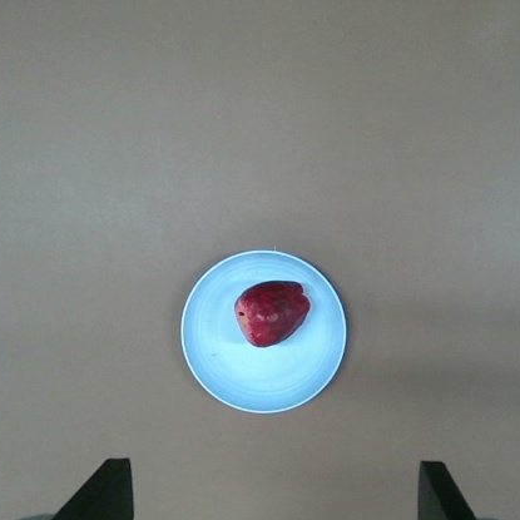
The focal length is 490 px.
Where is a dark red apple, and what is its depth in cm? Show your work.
Location: (272, 307)
Opposite edges: (240, 326), (303, 295)
Size in pixels = √((303 − 240)² + (326 − 295)²) = 70 px
Physical size ≈ 8.0 cm
Distance = focal length × physical size / size in pixels = 490 × 8.0 / 70 = 56.0 cm
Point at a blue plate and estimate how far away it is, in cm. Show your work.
Location: (272, 379)
Opposite edges: (182, 332), (345, 332)
Size in pixels = 345 − 182 = 163 px
Physical size ≈ 19.7 cm
Distance = focal length × physical size / size in pixels = 490 × 19.7 / 163 = 59.2 cm
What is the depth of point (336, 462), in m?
0.632
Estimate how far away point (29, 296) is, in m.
0.598
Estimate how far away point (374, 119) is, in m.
0.582
